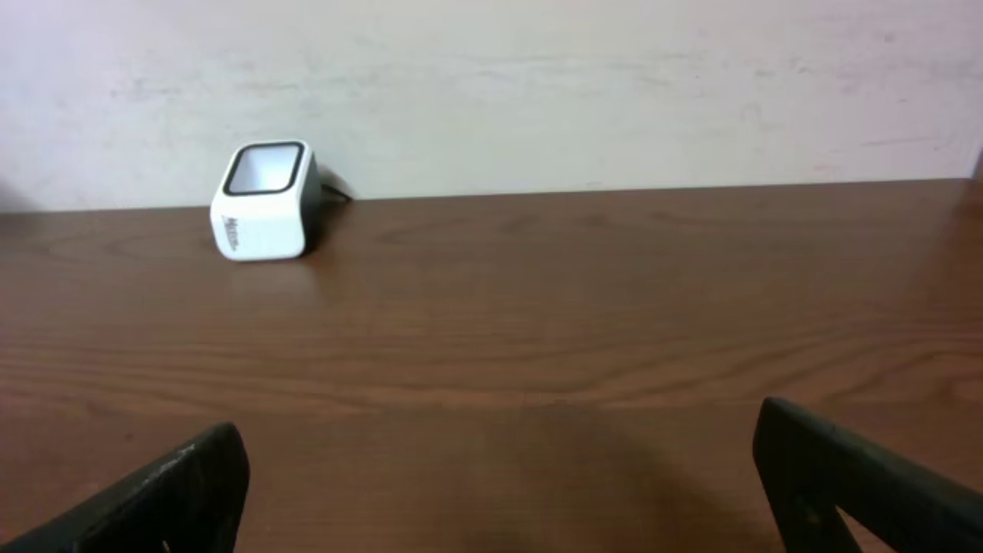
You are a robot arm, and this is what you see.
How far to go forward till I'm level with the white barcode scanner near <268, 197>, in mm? 388
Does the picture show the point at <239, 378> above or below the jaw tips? above
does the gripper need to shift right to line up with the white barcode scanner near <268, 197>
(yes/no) no
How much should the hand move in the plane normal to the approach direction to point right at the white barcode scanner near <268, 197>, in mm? left by 211; down by 58
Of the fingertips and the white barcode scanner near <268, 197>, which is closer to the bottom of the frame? the fingertips
